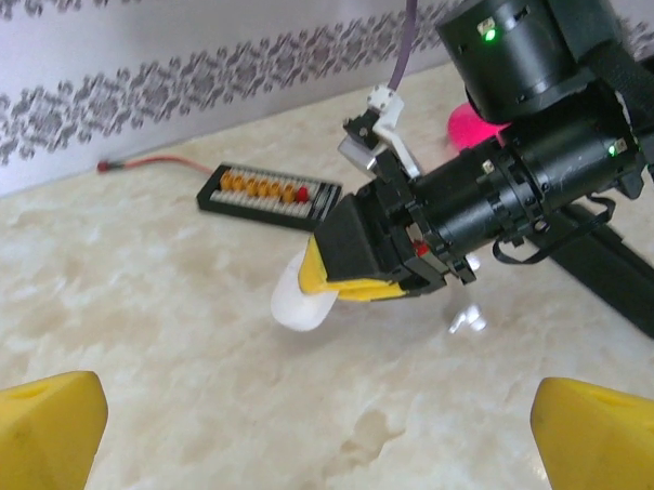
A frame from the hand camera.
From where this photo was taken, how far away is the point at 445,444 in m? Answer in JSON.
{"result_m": 0.288}

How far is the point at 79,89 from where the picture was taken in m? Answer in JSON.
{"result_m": 0.443}

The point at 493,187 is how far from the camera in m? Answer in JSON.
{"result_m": 0.232}

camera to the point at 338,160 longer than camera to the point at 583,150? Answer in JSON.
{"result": true}

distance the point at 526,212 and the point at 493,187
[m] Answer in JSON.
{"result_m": 0.023}

